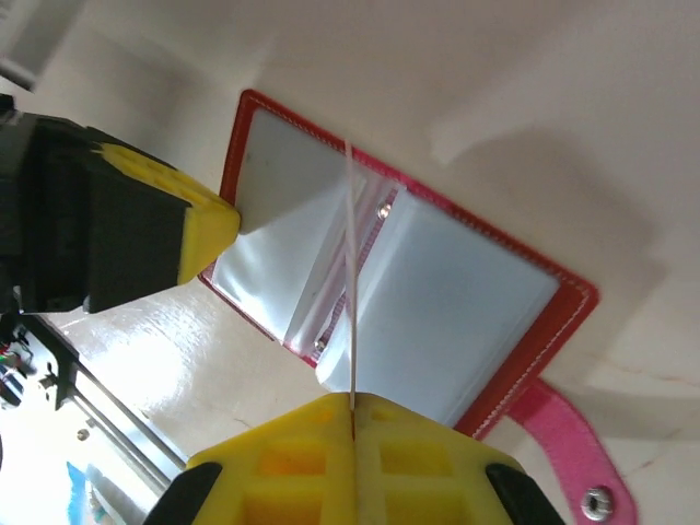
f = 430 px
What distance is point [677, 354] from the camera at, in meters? 0.134
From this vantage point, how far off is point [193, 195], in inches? 7.1
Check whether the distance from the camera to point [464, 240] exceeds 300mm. no
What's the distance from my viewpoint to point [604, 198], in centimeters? 13.3
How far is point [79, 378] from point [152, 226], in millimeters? 243
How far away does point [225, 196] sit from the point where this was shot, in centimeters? 20.1
